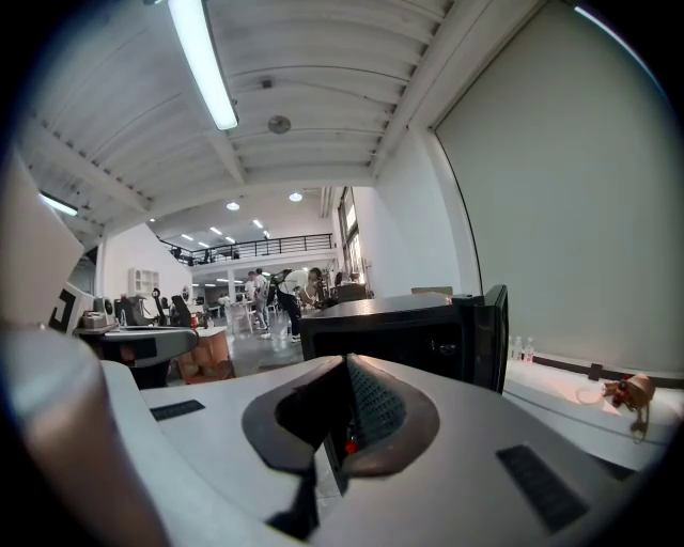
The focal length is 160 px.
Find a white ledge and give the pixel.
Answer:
(555,379)

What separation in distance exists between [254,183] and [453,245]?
8.389ft

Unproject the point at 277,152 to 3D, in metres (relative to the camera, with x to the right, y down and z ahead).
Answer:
(-0.907, -1.663, 1.753)

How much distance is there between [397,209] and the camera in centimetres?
194.1

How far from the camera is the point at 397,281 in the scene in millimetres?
2237

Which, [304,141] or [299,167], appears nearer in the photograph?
[304,141]

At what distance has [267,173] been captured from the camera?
6.531 feet

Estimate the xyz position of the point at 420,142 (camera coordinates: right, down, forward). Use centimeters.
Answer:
(74.3, -132.9, 124.5)

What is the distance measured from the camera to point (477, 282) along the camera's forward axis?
1147 mm

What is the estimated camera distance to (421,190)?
1425mm

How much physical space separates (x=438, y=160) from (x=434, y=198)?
1.305 ft

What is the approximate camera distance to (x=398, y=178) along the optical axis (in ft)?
5.840

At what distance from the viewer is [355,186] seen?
8.019 feet

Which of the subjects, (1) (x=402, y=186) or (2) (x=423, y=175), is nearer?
(2) (x=423, y=175)

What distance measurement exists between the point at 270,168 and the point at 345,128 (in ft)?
3.937

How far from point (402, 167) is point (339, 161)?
103.2 centimetres

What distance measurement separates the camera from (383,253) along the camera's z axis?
256.8 centimetres

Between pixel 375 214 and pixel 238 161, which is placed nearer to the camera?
pixel 238 161
